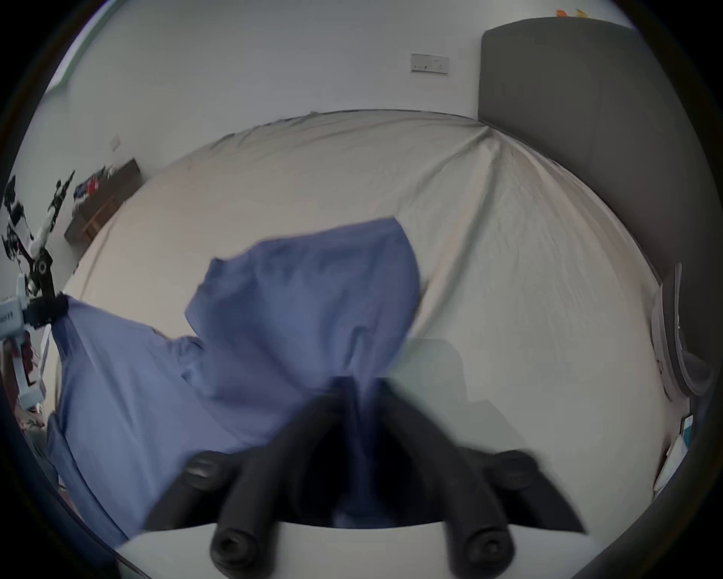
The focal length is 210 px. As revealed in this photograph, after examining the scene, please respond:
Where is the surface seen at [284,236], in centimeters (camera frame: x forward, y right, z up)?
(19.4, -7.4, 5.2)

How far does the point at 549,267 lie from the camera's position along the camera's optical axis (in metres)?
0.140

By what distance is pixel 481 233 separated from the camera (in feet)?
0.558

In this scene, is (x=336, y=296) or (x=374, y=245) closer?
(x=336, y=296)

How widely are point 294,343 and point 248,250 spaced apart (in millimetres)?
112

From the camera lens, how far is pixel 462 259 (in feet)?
0.505

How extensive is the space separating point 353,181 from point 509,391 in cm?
26.7

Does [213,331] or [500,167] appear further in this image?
[500,167]

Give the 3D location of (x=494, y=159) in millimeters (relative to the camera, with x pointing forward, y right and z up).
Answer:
(285, 235, 230)

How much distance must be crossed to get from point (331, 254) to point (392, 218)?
6.9 centimetres

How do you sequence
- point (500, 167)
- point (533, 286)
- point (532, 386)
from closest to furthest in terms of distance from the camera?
point (532, 386) < point (533, 286) < point (500, 167)

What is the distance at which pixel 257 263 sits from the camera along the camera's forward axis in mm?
171

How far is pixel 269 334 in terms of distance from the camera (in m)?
0.138

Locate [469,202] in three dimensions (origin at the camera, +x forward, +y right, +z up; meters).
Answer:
(0.200, 0.117, 0.094)

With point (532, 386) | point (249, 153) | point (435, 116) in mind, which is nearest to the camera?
point (532, 386)

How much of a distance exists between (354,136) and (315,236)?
0.362 meters

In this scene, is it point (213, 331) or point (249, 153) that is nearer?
point (213, 331)

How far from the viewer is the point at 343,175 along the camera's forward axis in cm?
26.3

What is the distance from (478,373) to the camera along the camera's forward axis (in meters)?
0.105

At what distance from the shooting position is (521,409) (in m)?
0.087

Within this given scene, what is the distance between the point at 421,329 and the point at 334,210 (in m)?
0.151

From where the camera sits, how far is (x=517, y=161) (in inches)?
11.34

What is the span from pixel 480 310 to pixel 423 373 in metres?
0.058
